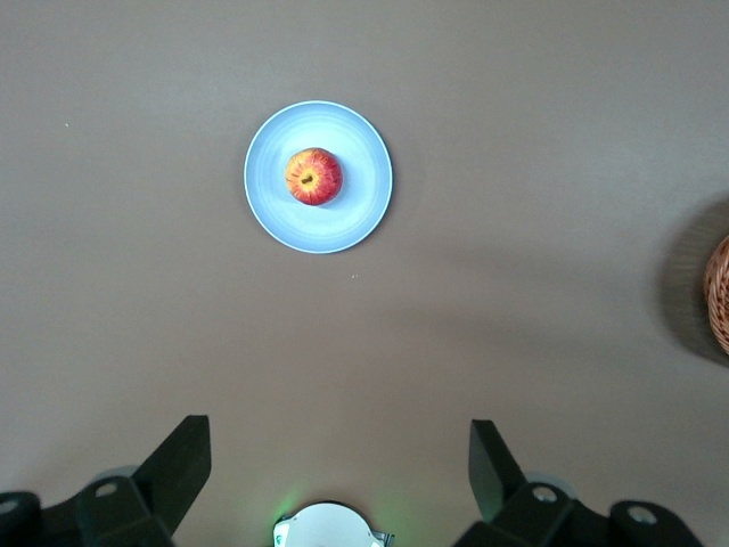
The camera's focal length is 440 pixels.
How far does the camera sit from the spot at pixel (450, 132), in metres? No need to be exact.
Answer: I'd estimate 0.59 m.
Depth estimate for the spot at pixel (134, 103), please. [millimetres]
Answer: It's roughly 606 mm from the lens.
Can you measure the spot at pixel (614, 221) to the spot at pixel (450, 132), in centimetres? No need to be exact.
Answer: 26 cm or so.
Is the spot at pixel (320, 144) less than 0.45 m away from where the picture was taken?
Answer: No.
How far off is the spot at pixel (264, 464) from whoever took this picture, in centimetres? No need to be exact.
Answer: I'd say 73 cm.
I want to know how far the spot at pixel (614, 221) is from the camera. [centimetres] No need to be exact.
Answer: That's 60 cm.
